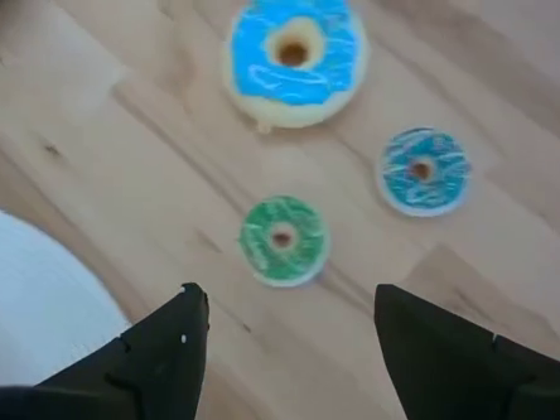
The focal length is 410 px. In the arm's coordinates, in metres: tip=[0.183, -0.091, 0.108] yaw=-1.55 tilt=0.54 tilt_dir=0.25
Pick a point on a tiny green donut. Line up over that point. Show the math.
Tiny green donut: at (283, 237)
Spot straight below the gripper: (301, 300)
Offset right in the image ≈ -0.009 m
Offset up in the image ≈ 0.034 m
Image right, in the arm's axes = (cos(yaw), sin(yaw)) = (cos(-1.55), sin(-1.55)) = (0.021, -1.000)
Image up, in the arm's axes = (-sin(yaw), cos(yaw)) = (1.000, 0.021)
Move = offset right · image right + offset up · image up = -0.009 · (0.021, -1.000) + 0.034 · (1.000, 0.021) = (0.034, 0.010) m
Target = tip + move = (0.183, -0.091) + (0.034, 0.010) = (0.217, -0.081) m
Distance to move = √(0.034² + 0.010²) = 0.035 m
Already lined up (within 0.02 m)? 0.035 ≥ 0.02, so no
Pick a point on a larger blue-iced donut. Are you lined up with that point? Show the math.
Larger blue-iced donut: at (293, 57)
Spot straight below the gripper: (301, 300)
Offset right in the image ≈ -0.002 m
Offset up in the image ≈ 0.138 m
Image right, in the arm's axes = (cos(yaw), sin(yaw)) = (cos(-1.55), sin(-1.55)) = (0.021, -1.000)
Image up, in the arm's axes = (-sin(yaw), cos(yaw)) = (1.000, 0.021)
Move = offset right · image right + offset up · image up = -0.002 · (0.021, -1.000) + 0.138 · (1.000, 0.021) = (0.138, 0.005) m
Target = tip + move = (0.183, -0.091) + (0.138, 0.005) = (0.321, -0.086) m
Distance to move = √(0.138² + 0.005²) = 0.138 m
Lined up (within 0.02 m)? 0.138 ≥ 0.02, so no
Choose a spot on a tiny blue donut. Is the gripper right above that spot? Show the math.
Tiny blue donut: at (423, 170)
Spot straight below the gripper: (301, 300)
Offset right in the image ≈ 0.066 m
Offset up in the image ≈ 0.069 m
Image right, in the arm's axes = (cos(yaw), sin(yaw)) = (cos(-1.55), sin(-1.55)) = (0.021, -1.000)
Image up, in the arm's axes = (-sin(yaw), cos(yaw)) = (1.000, 0.021)
Move = offset right · image right + offset up · image up = 0.066 · (0.021, -1.000) + 0.069 · (1.000, 0.021) = (0.070, -0.065) m
Target = tip + move = (0.183, -0.091) + (0.070, -0.065) = (0.253, -0.156) m
Distance to move = √(0.070² + (-0.065)²) = 0.096 m
Lined up (within 0.02 m)? 0.096 ≥ 0.02, so no
